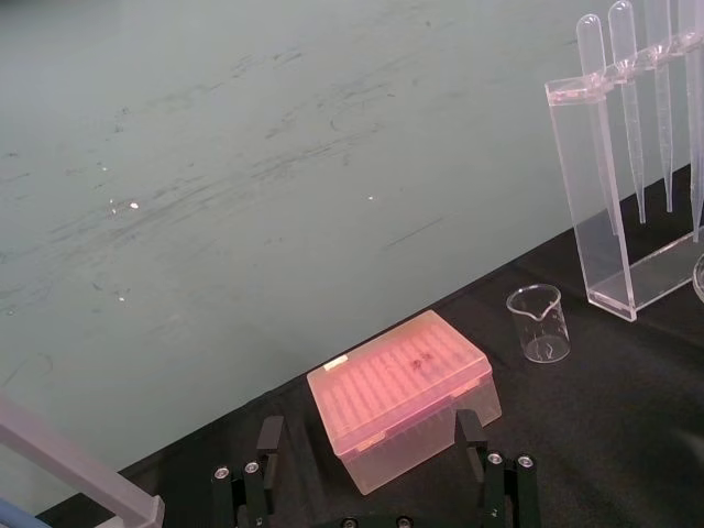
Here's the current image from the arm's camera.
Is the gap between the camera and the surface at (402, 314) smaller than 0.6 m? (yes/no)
No.
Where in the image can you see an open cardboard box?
Not in view.
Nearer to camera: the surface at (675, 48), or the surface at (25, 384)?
surface at (675, 48)
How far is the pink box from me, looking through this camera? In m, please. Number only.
0.305
